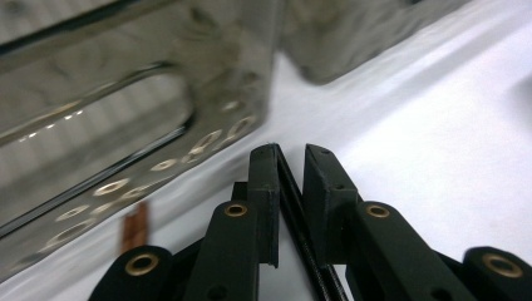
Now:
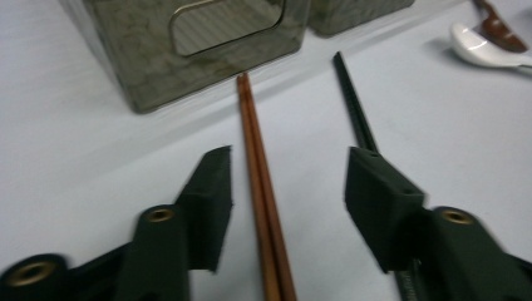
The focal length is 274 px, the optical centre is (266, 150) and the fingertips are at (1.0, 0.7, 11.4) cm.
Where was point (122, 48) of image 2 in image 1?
out of view
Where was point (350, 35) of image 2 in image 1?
[371, 73]
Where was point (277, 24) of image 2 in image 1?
[188, 125]
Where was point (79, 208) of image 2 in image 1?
out of view
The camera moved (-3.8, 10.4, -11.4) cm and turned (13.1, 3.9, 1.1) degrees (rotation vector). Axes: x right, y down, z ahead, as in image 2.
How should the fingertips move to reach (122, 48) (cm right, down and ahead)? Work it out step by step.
Match in image 1: out of view, so can't triangulate
Depth by eye ≈ 14.1 cm
Right of the camera = (x - centre x) × depth / focal length = (122 - 266) × 14.1 / 274 = -7.4 cm
Down from the camera = (y - centre y) × depth / focal length = (48 - 150) × 14.1 / 274 = -5.2 cm
Offset = (right, down, depth) - fingertips = (-7.4, -5.2, 14.1) - (1.0, 0.7, 11.4) = (-8.4, -5.9, 2.7) cm
Between the fingers? no
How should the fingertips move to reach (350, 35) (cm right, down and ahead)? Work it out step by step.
Match in image 1: (371, 73)
Lens distortion: small
With the camera's turn undone = (371, 73) rotated by (-13.1, -3.9, -1.1) degrees = (346, 137)
Disparity in y = 137 - 35 = 102 px
Pixels from centre = 137 - 150 = -13 px
Depth = (focal length × move down - pixels from centre × move ahead) / disparity = (274 × 10.4 - (-13) × (-11.4)) / 102 = (2849.6 - 148.2) / 102 = 2701.4 / 102 = 26.5 cm
Right of the camera ≈ 8.3 cm
Down from the camera ≈ -11.2 cm
Offset = (right, down, depth) - fingertips = (8.3, -11.2, 26.5) - (1.0, 0.7, 11.4) = (7.3, -11.9, 15.1) cm
Between the fingers? no
